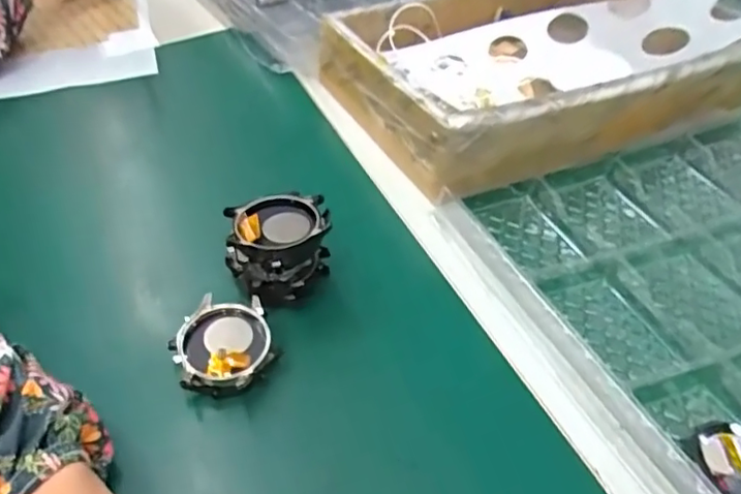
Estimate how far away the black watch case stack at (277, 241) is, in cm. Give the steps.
Opposite edges: (278, 194), (278, 304)
Real size ≈ 6.0 cm
Size in pixels = 304 - 194 = 110 px
Focal length ≈ 610 px
Distance = focal length × real size / size in pixels = 610 × 6.0 / 110 = 33.3 cm
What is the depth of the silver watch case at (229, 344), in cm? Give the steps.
Opposite edges: (170, 351), (276, 352)
Real size ≈ 5.4 cm
Size in pixels = √((276 - 170)² + (352 - 351)²) = 106 px
Distance = focal length × real size / size in pixels = 610 × 5.4 / 106 = 31.1 cm
